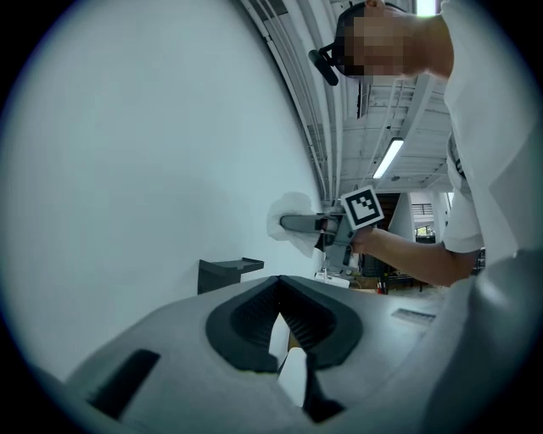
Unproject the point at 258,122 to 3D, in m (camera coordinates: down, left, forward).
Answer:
(-0.475, 0.073, 0.562)

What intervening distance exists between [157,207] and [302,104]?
5.524ft

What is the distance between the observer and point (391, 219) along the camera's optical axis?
3.660 meters

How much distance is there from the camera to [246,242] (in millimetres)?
470

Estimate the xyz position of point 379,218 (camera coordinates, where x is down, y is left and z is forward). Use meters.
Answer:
(0.004, -0.189, 0.188)

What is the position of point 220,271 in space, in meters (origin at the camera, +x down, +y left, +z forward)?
(0.124, 0.117, 0.260)

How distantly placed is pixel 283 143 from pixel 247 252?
0.831 meters

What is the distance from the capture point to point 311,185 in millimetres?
2055

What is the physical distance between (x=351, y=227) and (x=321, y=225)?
54mm

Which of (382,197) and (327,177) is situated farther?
(382,197)

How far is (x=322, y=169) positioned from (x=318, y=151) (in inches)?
22.37

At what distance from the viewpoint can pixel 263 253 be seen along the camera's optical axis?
586 millimetres

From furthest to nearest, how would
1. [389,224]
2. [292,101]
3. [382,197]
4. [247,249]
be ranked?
[389,224] → [382,197] → [292,101] → [247,249]

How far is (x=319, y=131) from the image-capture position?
5.073ft

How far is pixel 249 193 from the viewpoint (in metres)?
0.495

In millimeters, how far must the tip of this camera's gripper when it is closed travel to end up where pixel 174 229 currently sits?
252

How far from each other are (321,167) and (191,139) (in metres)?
2.531

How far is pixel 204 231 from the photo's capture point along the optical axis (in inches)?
12.00

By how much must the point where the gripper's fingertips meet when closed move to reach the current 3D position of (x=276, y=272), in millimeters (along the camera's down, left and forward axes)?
(277, -11, 601)

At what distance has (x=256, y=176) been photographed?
0.550 metres

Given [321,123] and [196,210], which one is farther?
[321,123]

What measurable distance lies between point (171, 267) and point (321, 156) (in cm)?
242.0

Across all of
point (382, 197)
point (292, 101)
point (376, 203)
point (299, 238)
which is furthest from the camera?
point (382, 197)

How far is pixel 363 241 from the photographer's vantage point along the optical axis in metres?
0.223

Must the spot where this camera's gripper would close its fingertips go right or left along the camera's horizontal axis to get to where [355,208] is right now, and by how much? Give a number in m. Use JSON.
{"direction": "right", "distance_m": 0.136}

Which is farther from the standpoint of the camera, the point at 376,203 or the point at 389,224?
the point at 389,224

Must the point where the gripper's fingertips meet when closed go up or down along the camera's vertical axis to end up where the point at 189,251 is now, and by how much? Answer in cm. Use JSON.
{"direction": "down", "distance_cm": 2.9}
